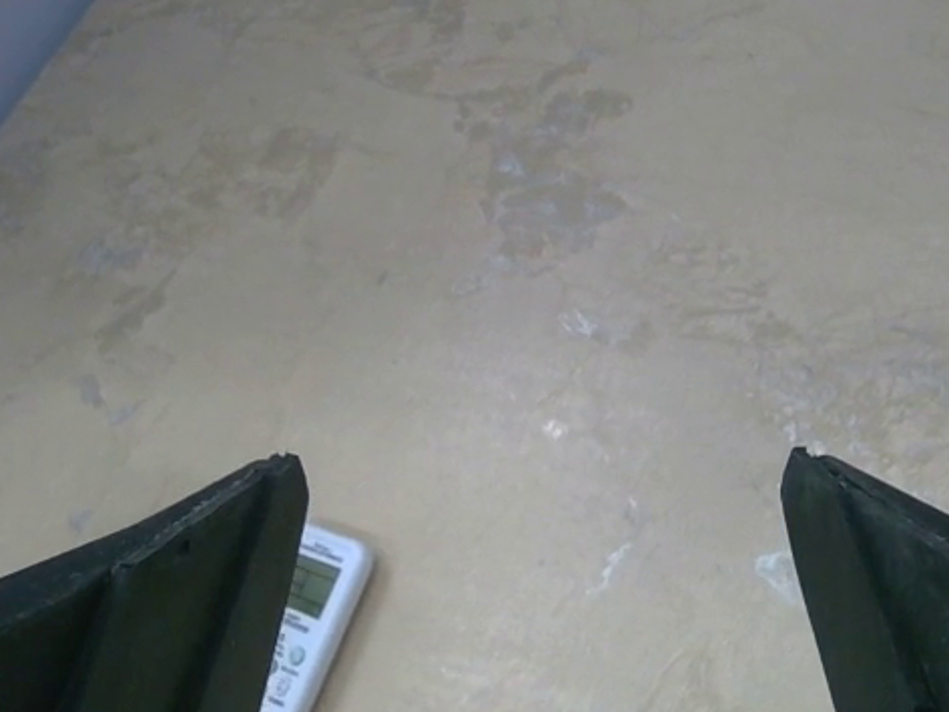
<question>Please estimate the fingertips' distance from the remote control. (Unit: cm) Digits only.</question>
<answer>32.3</answer>
